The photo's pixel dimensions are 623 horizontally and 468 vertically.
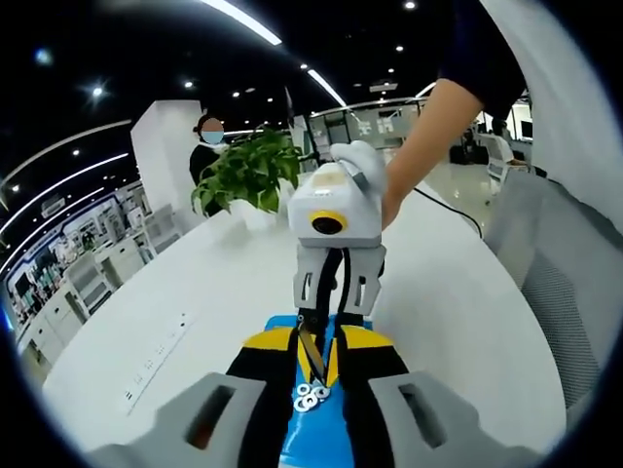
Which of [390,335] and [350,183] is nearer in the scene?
[350,183]

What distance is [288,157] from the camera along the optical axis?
0.605m

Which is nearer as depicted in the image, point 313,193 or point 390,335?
point 313,193

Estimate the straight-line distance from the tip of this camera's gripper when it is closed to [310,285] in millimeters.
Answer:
68

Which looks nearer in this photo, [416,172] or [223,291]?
[416,172]

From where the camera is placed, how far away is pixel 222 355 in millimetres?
241

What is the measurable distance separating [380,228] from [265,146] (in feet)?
1.889

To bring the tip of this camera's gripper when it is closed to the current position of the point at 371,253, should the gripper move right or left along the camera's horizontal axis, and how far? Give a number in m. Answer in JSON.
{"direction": "right", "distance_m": 0.045}

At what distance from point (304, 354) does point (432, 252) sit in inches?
12.28

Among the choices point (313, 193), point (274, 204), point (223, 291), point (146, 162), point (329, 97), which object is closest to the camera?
point (313, 193)

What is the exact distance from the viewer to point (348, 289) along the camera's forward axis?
0.550 feet

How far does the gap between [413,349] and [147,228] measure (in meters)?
2.663

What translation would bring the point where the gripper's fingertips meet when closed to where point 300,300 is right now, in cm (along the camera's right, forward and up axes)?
(-1.7, 6.1, 0.0)

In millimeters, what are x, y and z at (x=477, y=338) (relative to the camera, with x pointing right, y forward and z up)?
(194, 164, -125)

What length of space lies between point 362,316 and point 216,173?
62.7 cm

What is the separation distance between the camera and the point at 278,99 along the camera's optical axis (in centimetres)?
426.5

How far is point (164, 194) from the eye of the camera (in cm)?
254.5

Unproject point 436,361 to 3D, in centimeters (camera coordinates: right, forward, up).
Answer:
(13.4, 16.6, -14.0)

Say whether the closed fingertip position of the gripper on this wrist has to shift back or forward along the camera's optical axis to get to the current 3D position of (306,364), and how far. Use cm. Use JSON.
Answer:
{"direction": "forward", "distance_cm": 3.1}

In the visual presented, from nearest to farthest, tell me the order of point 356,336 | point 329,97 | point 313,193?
point 356,336 < point 313,193 < point 329,97

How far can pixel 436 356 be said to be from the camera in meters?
0.172

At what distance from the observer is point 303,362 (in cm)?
14.8

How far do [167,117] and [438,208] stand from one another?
3.610 metres

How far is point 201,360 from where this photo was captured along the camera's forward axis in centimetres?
23.3

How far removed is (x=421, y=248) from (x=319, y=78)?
475.0cm

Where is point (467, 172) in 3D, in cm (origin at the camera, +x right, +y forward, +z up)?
(363.0, 376.2, 148.8)

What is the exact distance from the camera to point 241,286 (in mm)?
402
